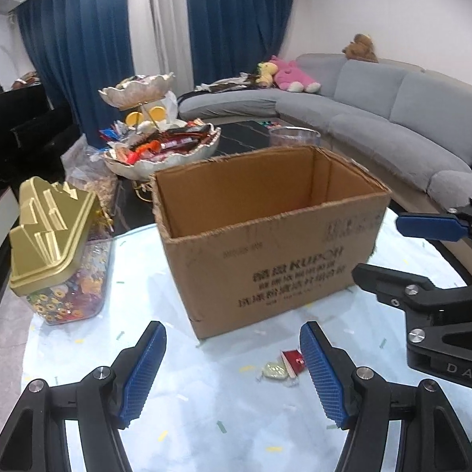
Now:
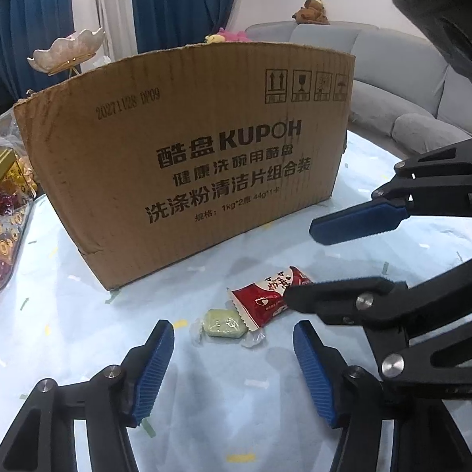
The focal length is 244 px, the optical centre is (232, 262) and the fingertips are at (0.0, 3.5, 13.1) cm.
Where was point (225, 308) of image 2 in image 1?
[277, 361]
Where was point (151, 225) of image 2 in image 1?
[239, 308]
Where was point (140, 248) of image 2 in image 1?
[227, 318]
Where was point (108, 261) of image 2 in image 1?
[206, 324]
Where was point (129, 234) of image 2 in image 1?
[224, 312]
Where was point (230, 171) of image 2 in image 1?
[292, 280]
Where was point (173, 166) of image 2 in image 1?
[260, 280]
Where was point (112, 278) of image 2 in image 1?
[204, 333]
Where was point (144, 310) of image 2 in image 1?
[224, 356]
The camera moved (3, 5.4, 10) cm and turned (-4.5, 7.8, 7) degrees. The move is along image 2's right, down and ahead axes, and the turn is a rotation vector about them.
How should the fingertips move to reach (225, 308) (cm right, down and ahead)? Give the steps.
Match in image 1: (277, 361)
Lens distortion: too large to triangulate
Estimated depth ≈ 16.5 cm
Right of the camera = (x − centre x) × depth / focal length = (225 − 232) × 16.5 / 244 = -0.5 cm
Down from the camera = (y − centre y) × depth / focal length = (308 − 262) × 16.5 / 244 = 3.1 cm
From the fingertips = (right, down, depth) − fingertips = (-0.5, 3.1, 16.5) − (0.0, 3.5, 13.1) = (-0.5, -0.4, 3.4) cm
Would the fingertips close on that exact spot? no
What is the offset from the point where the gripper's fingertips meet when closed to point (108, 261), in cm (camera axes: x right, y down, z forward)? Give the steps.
Match in image 1: (206, 324)
Lens distortion: too large to triangulate
Estimated depth ≈ 15.3 cm
Right of the camera ≈ -8.6 cm
Down from the camera ≈ -0.1 cm
From the fingertips = (right, down, depth) − fingertips = (-8.6, -0.1, 15.3) − (0.0, 3.5, 13.1) = (-8.6, -3.6, 2.2) cm
Would the fingertips close on that exact spot? no
